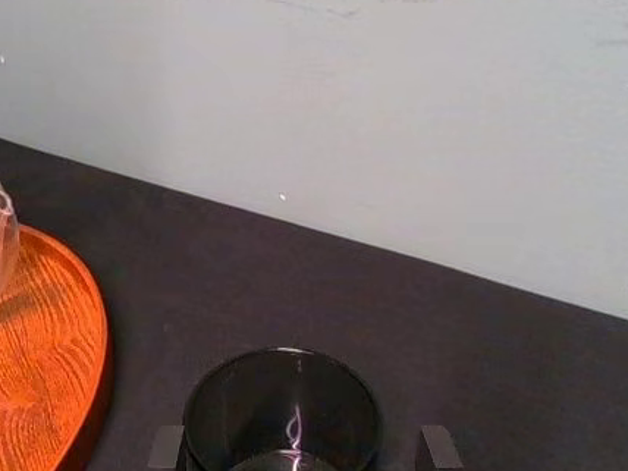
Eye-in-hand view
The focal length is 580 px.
From the viewpoint of this photo, the surface at (564,78) is 0.308m away.
From the lens, the surface at (599,379) is about 0.292m away.
The camera's distance to the surface at (344,313) comes out to 0.332m.
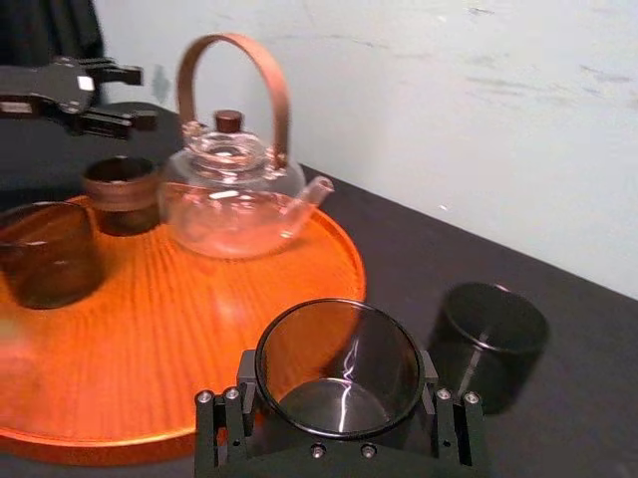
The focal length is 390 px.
From the viewpoint of this photo, the surface at (493,172) is 0.429m away.
From the lens, the surface at (332,348) is about 0.197m away.
The camera's distance to the surface at (192,369) comes out to 0.260m.
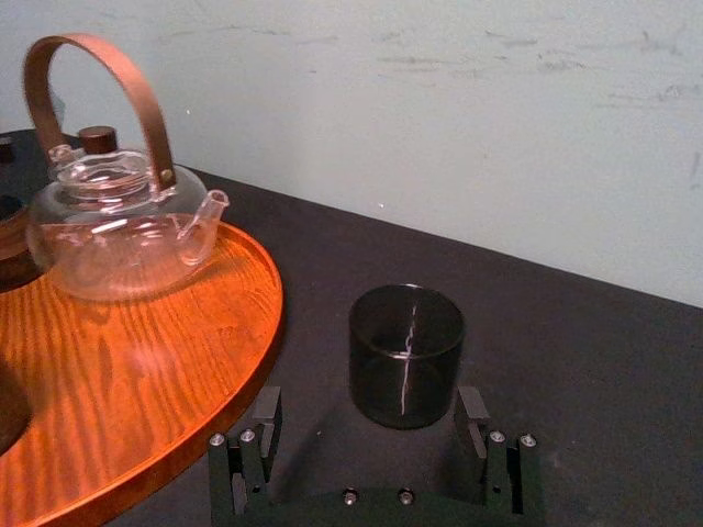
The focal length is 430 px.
From the viewpoint of this photo, the surface at (294,480) is 0.225m away.
From the lens, the surface at (75,357) is about 0.293m away.
The camera's distance to the surface at (375,464) comes out to 0.233m.
